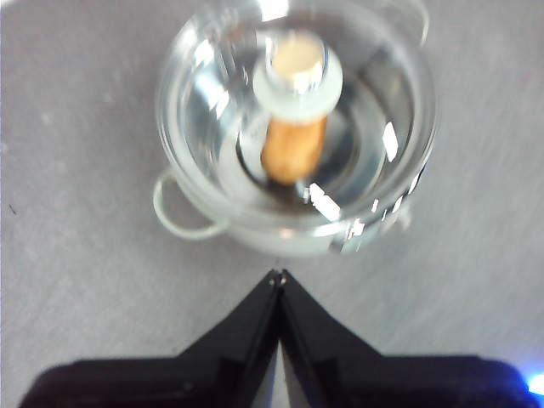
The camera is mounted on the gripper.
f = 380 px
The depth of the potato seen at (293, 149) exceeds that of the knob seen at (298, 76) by 5.1 cm.
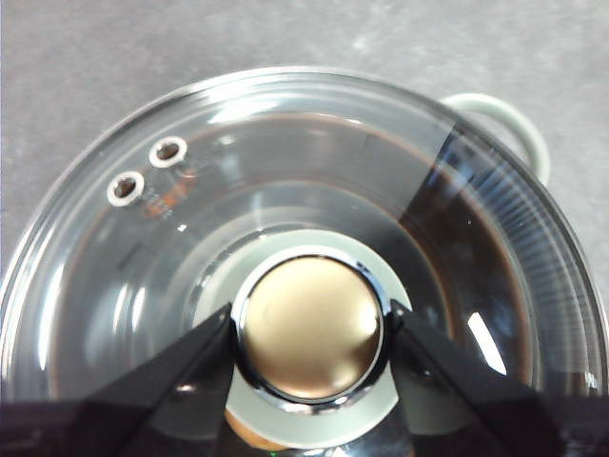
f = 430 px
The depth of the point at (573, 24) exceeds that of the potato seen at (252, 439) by 26.3 cm.
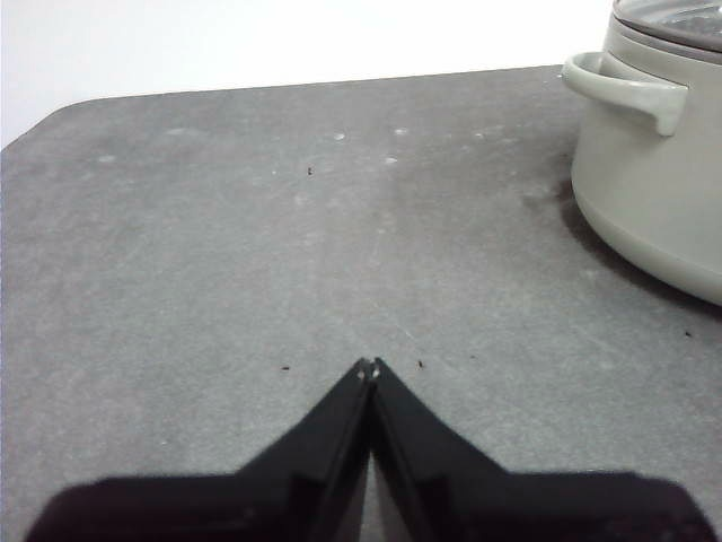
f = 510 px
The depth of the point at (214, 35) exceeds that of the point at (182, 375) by 39.9 cm.
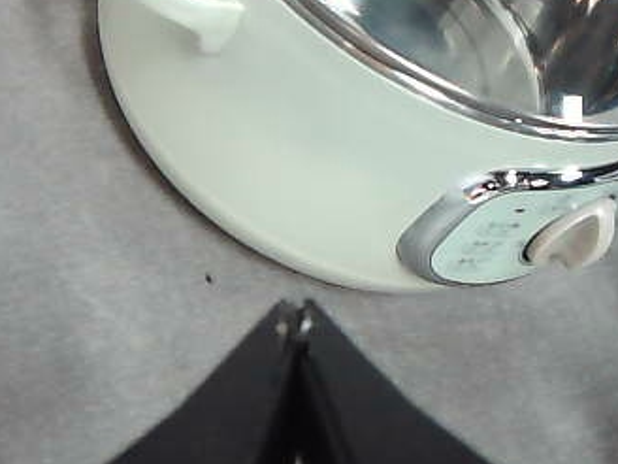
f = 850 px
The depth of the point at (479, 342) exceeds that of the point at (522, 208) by 10.3 cm.
